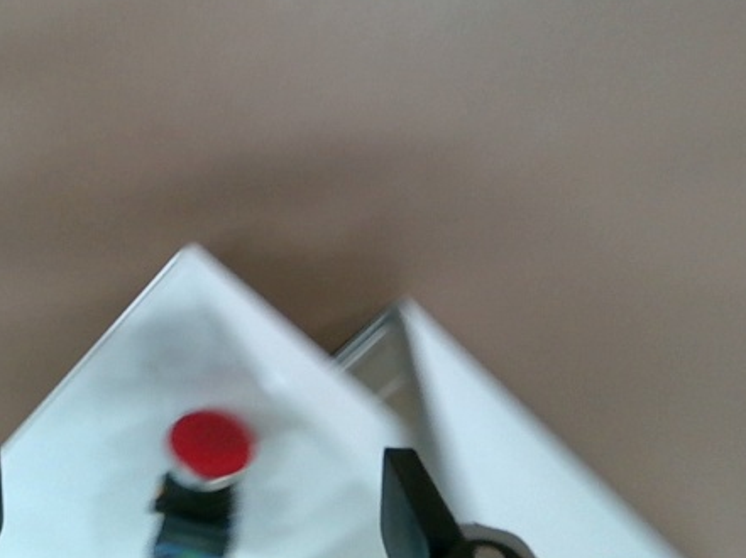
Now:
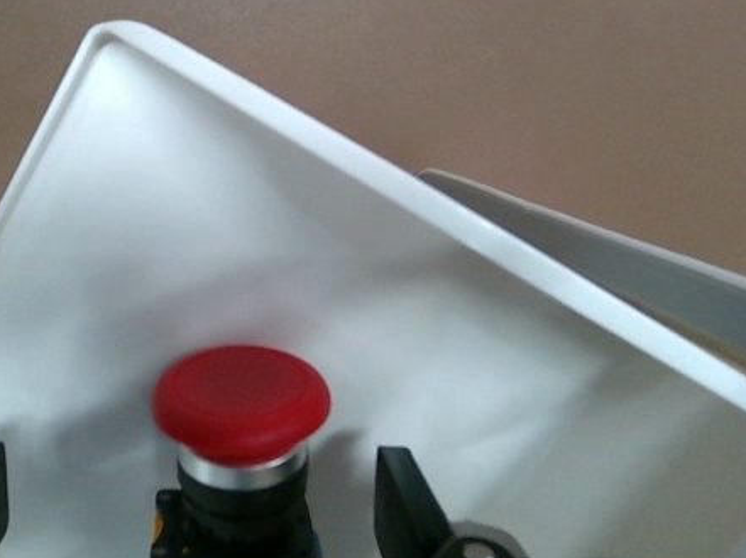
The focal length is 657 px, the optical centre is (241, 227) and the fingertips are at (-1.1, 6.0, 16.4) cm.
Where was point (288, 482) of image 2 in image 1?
[223, 490]
